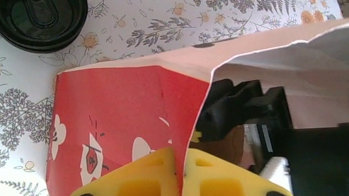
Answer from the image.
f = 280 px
Prompt: Find the depth of the round black lid at (38, 8). Use centimetres. No need to be exact. Spell it out.
Response: Twenty-nine centimetres.

Prompt: The round black lid at (38, 8), left or right of the fingertips, and how much (centimetres)? No need to be exact. Spell it out.
Response: Left fifteen centimetres.

